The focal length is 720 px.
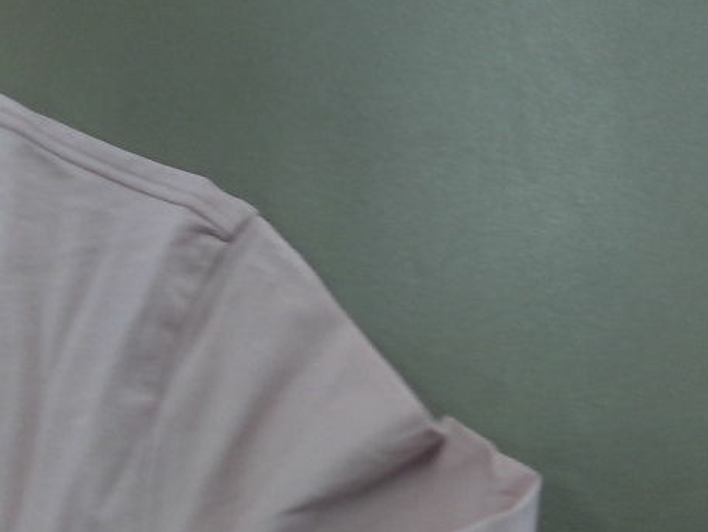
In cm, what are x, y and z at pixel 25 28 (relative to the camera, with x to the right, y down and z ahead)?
(-12.0, -8.7, 27.0)

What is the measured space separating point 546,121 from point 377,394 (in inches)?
4.28

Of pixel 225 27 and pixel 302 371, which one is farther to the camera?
pixel 225 27

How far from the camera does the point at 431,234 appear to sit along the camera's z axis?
23.1cm

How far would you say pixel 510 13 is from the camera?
257mm

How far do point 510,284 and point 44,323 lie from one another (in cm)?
14.7

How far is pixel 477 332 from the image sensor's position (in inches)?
8.62

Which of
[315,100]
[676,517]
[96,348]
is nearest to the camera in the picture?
[676,517]

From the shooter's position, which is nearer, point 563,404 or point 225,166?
point 563,404

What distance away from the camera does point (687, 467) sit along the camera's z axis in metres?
0.20

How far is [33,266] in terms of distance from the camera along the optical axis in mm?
238

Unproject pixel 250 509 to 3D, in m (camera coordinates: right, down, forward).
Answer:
(-0.030, 0.070, 0.207)

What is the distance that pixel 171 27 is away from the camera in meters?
0.27

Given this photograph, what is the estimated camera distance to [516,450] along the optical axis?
0.677 feet

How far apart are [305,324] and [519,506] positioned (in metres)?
0.08

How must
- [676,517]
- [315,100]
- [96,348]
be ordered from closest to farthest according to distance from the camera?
[676,517] → [96,348] → [315,100]

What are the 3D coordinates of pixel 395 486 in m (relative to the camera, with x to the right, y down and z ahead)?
(0.012, 0.064, 0.206)

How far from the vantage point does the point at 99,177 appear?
0.809 ft

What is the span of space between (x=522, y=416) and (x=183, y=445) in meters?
0.10

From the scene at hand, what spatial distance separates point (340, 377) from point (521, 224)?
76 millimetres

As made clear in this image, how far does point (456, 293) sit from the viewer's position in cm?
22.4

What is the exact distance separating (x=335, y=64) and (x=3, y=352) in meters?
0.14

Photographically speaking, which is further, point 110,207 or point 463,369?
point 110,207
